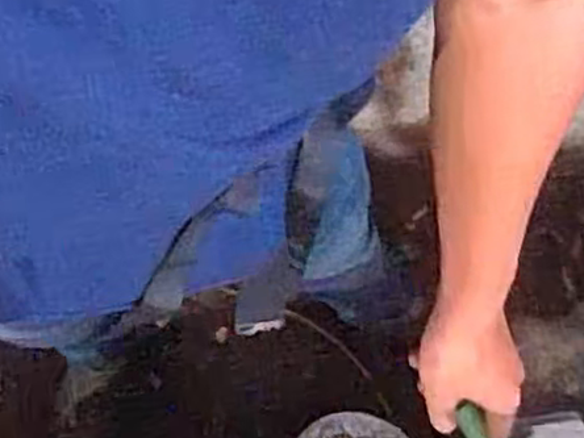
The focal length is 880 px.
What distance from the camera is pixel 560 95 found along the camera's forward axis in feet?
1.479

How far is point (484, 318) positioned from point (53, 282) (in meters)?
0.264

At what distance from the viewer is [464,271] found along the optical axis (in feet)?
1.792

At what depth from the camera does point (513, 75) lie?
45.1 cm

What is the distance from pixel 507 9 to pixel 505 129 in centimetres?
7.6

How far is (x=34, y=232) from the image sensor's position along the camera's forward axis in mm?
426

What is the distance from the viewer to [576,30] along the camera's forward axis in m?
0.421

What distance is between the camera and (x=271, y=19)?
313 millimetres

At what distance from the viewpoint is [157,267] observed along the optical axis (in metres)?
0.501

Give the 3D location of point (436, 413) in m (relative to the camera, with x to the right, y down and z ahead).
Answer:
(0.097, 0.134, 0.621)

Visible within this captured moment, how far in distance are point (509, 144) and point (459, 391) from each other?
200 millimetres

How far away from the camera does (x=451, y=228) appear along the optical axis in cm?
54.3

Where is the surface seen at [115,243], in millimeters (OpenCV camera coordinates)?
(-96, 13, 465)

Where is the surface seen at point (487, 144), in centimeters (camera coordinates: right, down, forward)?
(10.4, -4.1, 48.5)

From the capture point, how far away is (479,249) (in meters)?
0.532
